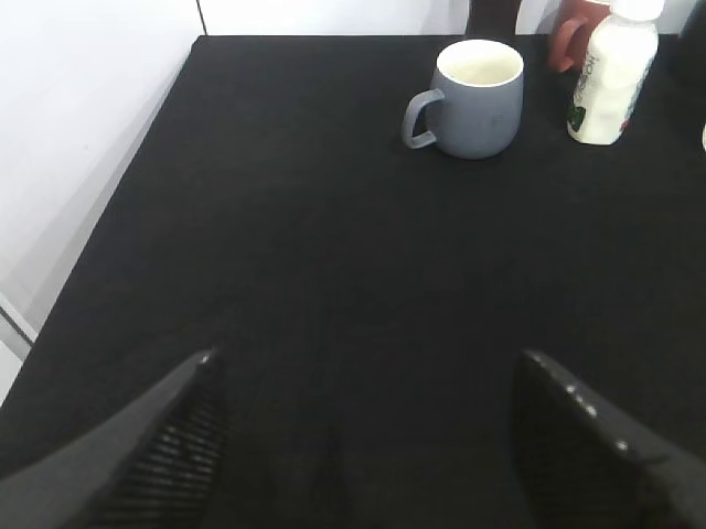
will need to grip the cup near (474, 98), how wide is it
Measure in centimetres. 8.3 centimetres
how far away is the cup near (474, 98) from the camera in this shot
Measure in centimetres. 46.8 centimetres
